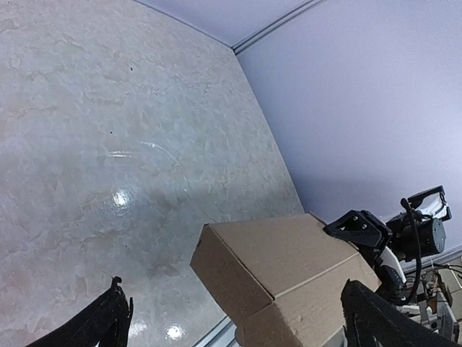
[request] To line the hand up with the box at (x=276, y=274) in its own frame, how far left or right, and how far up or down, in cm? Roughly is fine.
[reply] It's 3 centimetres right and 7 centimetres down.
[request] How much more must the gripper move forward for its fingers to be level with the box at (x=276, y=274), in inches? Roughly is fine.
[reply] The box at (x=276, y=274): 3 inches.
